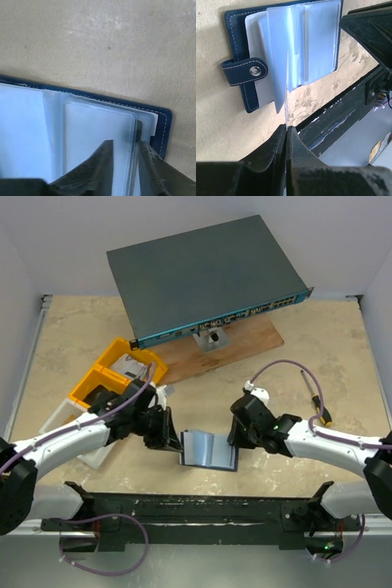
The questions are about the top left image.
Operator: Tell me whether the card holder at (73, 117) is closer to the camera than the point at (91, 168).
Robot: No
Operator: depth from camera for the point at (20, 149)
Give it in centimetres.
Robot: 19.5 centimetres or so.
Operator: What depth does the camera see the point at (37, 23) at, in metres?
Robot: Roughly 0.179 metres from the viewpoint.
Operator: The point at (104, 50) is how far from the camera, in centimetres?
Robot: The point at (104, 50) sits about 16.2 centimetres away.
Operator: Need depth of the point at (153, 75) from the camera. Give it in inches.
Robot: I'd estimate 6.0 inches.
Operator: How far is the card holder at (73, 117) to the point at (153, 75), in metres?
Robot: Looks like 0.063 metres.
